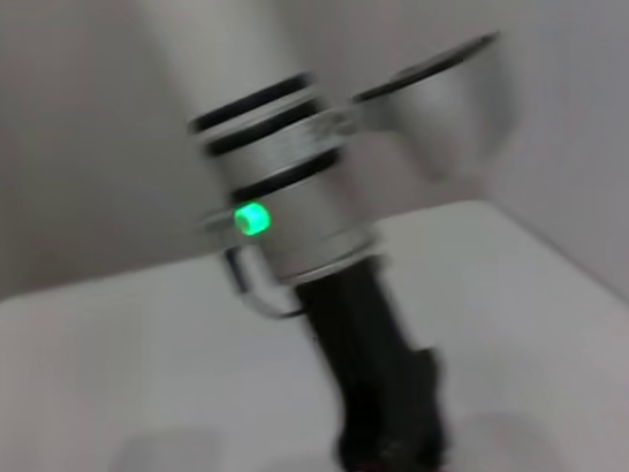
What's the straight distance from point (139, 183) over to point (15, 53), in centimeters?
~22.8 cm
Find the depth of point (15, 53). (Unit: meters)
~0.903 m
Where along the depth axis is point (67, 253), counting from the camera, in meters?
~1.072 m
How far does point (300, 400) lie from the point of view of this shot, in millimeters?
~531 mm
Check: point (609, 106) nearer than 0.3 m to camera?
no
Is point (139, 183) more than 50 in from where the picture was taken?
no
